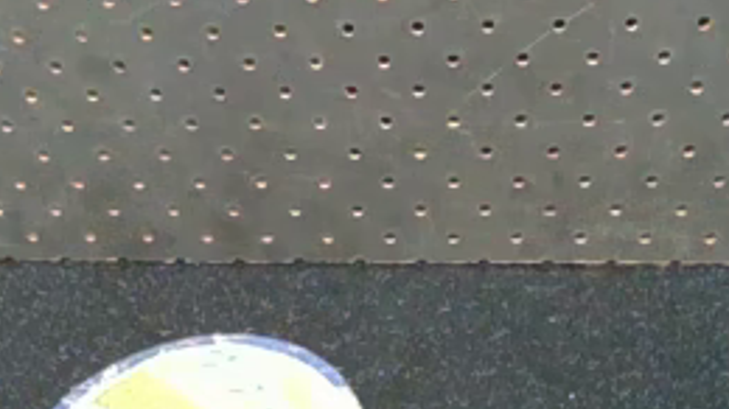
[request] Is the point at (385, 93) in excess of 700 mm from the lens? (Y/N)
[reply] N
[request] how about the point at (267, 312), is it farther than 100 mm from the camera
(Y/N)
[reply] Y
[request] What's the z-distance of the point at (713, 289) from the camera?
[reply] 362 mm
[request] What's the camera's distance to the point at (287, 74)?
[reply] 349 mm
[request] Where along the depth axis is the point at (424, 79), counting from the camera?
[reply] 345 mm
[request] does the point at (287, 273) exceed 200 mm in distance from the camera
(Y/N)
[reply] Y
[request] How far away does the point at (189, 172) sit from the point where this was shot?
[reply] 374 mm
